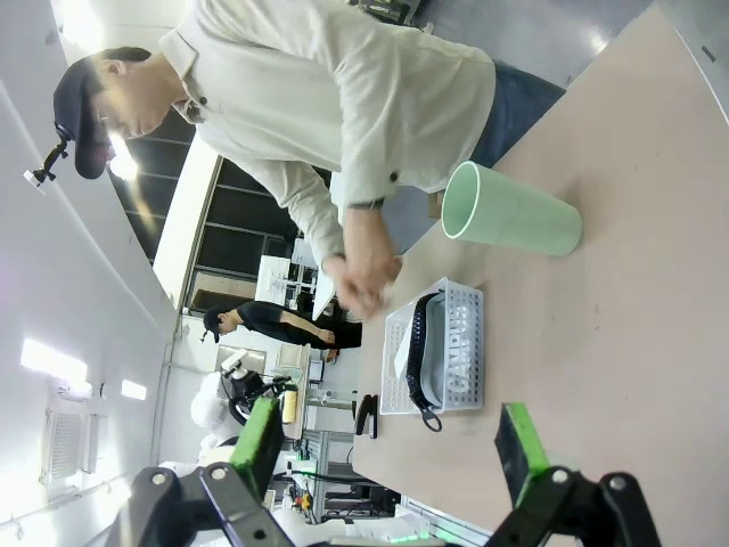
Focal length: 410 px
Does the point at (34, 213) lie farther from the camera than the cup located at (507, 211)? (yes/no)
yes
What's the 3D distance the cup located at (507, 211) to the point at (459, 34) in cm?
approximately 305 cm
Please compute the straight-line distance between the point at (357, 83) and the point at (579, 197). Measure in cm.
approximately 34 cm
